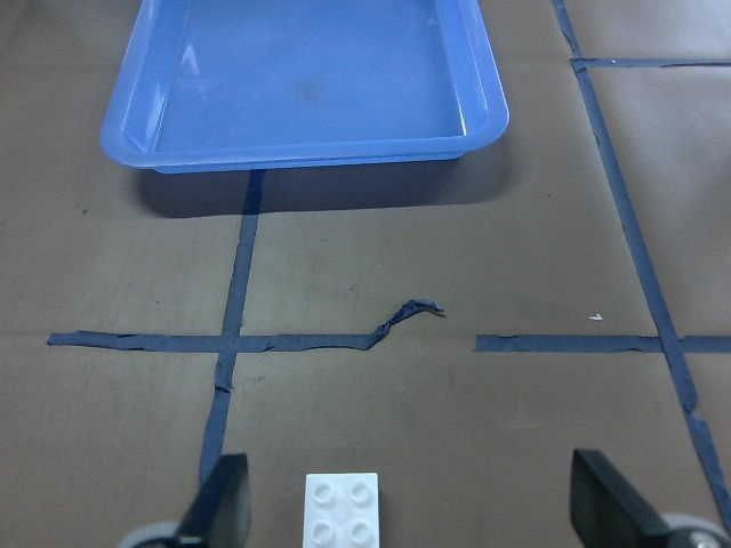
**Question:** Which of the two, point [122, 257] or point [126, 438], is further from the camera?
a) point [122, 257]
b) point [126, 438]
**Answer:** a

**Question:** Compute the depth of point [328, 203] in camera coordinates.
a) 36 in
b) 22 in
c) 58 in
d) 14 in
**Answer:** d

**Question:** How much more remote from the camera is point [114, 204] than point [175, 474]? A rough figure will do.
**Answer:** 4 in

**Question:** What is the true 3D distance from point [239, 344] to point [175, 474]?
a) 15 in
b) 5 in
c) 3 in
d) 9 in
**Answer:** c

